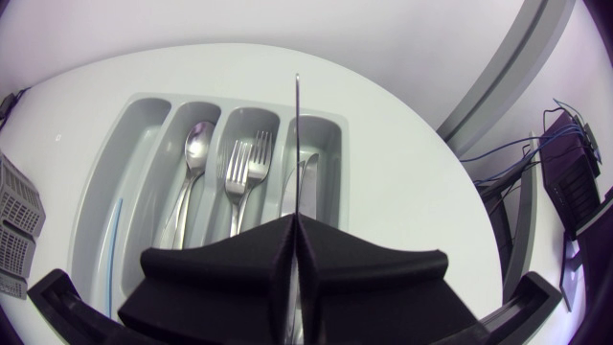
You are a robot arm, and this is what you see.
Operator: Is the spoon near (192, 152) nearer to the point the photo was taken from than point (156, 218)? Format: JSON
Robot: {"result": false}
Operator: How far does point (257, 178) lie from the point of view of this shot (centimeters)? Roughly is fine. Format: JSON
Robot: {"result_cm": 24}
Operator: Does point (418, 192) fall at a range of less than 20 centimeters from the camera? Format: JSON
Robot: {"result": false}
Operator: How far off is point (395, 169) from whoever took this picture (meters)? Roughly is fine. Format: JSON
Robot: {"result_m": 0.28}
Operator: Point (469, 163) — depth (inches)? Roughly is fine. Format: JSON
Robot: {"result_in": 27}
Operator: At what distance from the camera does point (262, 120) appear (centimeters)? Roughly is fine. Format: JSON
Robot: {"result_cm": 24}
